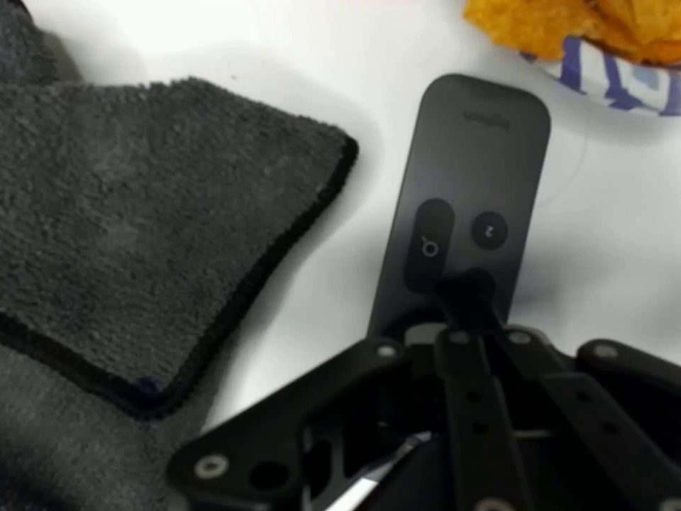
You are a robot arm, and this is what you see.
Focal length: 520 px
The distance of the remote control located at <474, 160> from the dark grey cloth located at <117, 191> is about 11 cm.
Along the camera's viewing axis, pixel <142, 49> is 18 cm out.
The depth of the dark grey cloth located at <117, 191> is 14 cm.
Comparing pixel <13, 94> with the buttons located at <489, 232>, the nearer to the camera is pixel <13, 94>.
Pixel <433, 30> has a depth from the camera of 18 cm.
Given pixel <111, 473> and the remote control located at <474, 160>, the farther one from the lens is the remote control located at <474, 160>.
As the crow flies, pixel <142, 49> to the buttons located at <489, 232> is 13 cm.
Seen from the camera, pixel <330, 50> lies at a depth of 18 cm.
